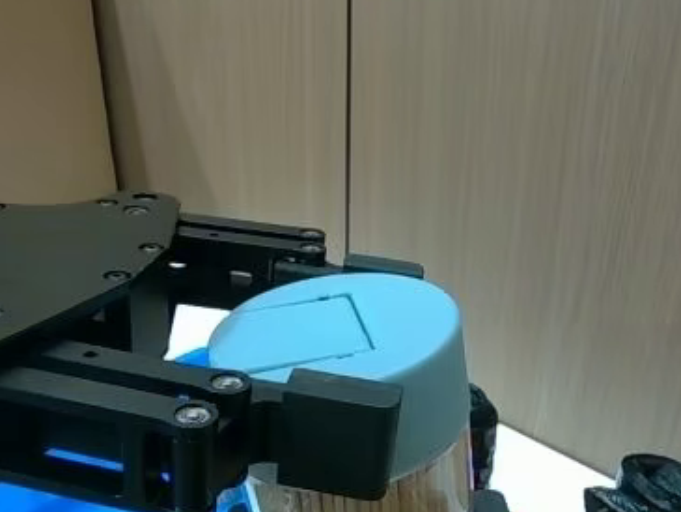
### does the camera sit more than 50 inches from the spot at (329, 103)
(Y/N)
N

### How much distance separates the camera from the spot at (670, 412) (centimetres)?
approx. 52 centimetres

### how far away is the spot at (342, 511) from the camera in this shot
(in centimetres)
approx. 12 centimetres

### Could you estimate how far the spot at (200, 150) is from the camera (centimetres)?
approx. 83 centimetres

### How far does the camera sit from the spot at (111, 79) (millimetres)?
approx. 914 millimetres

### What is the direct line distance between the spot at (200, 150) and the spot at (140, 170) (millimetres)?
approx. 139 millimetres

